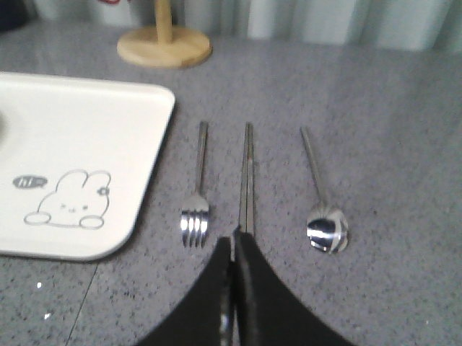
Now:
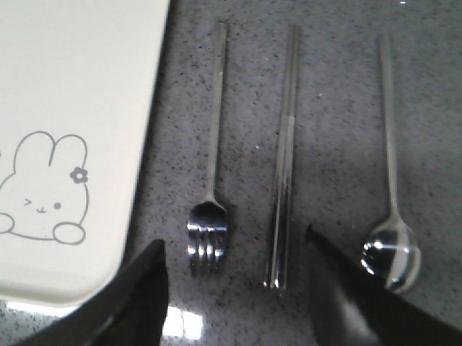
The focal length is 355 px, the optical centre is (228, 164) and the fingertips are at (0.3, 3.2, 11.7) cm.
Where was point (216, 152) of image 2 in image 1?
[200, 177]
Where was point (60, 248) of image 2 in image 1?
[84, 230]
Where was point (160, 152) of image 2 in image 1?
[162, 180]
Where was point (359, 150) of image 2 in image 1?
[296, 177]
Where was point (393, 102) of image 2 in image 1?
[314, 154]
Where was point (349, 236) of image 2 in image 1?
[296, 220]
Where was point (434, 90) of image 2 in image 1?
[339, 150]
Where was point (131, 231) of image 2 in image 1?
[138, 221]
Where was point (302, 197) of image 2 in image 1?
[261, 201]
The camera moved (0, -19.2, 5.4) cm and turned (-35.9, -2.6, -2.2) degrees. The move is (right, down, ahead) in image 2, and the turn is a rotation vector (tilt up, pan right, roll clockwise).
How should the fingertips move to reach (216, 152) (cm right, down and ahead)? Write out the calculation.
Same point in image 1: (200, 177)
Lens distortion: small
With the camera's turn undone = (200, 177) rotated by (35.9, 2.6, 2.2) degrees = (217, -74)
Shift in y = -74 - 152 = -226 px
Pixels from centre = -74 - 164 = -238 px
Depth = (focal length × move down - pixels from centre × move ahead) / shift = (355 × (-19.2) - (-238) × 5.4) / (-226) = (-6816 - (-1285.2)) / (-226) = -5530.8 / (-226) = 24.5 cm
Right of the camera = (x - centre x) × depth / focal length = (216 - 228) × 24.5 / 355 = -0.8 cm
Down from the camera = (y - centre y) × depth / focal length = (152 - 164) × 24.5 / 355 = -0.8 cm
From the fingertips = (right, down, depth) - fingertips = (-0.8, -0.8, 24.5) - (0.3, 3.2, 11.7) = (-1.1, -4.0, 12.8) cm
If I closed now, would that point be between the fingertips? no
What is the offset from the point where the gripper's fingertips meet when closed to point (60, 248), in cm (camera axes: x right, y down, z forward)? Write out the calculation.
Same point in image 1: (84, 230)
Lens distortion: small
With the camera's turn undone = (84, 230) rotated by (35.9, 2.6, 2.2) degrees = (93, -9)
Shift in y = -9 - 248 = -257 px
Pixels from centre = -9 - 164 = -173 px
Depth = (focal length × move down - pixels from centre × move ahead) / shift = (355 × (-19.2) - (-173) × 5.4) / (-257) = (-6816 - (-934.2)) / (-257) = -5881.8 / (-257) = 22.9 cm
Right of the camera = (x - centre x) × depth / focal length = (60 - 228) × 22.9 / 355 = -10.8 cm
Down from the camera = (y - centre y) × depth / focal length = (248 - 164) × 22.9 / 355 = 5.4 cm
From the fingertips = (right, down, depth) - fingertips = (-10.8, 5.4, 22.9) - (0.3, 3.2, 11.7) = (-11.1, 2.2, 11.2) cm
If I closed now, would that point be between the fingertips? no
